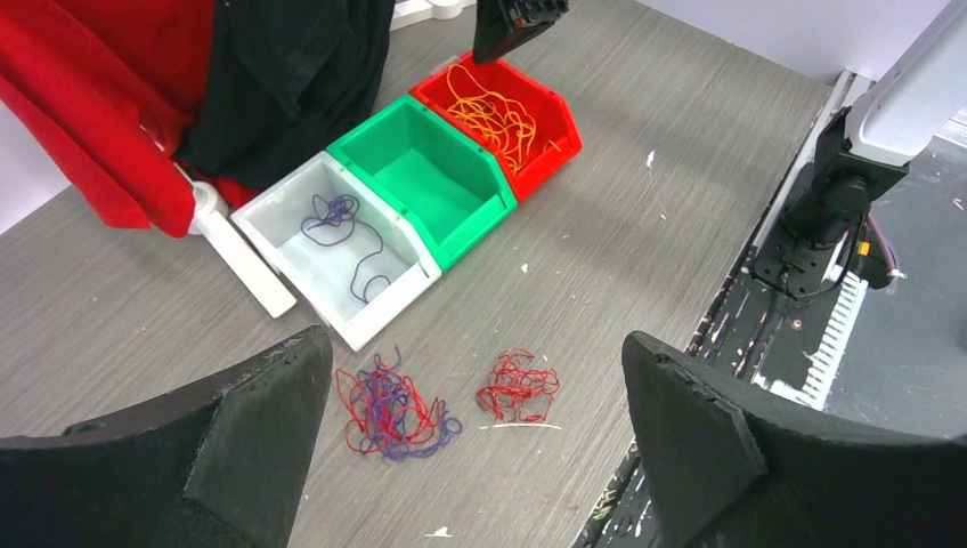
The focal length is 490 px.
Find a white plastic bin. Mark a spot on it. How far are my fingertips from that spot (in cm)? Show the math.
Where the fingertips would meet: at (475, 336), depth: about 14.9 cm
White plastic bin: at (317, 267), depth: about 55.1 cm
Forward = object depth - fingertip depth = 55.1 - 14.9 = 40.2 cm
Right of the fingertips: about -18.3 cm
Down from the fingertips: about -2.8 cm
Distance = sqrt(forward^2 + right^2 + down^2) = sqrt(40.2^2 + (-18.3)^2 + (-2.8)^2) = 44.3 cm
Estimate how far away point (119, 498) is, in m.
0.063
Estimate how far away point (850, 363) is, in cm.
51.1
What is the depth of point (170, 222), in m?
0.453
